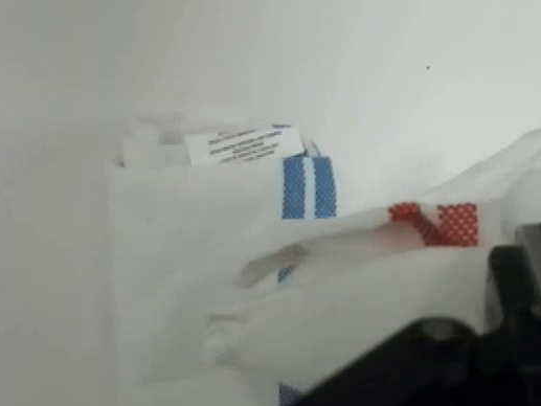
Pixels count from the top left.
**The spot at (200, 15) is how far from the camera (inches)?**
About 13.6 in

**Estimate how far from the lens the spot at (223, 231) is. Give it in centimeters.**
About 31.7 cm

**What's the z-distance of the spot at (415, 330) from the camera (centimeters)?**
About 12.0 cm

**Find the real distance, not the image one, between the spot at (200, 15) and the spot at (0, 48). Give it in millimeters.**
About 79 mm

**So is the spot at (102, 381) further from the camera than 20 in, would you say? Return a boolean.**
False

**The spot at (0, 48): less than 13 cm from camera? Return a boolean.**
False

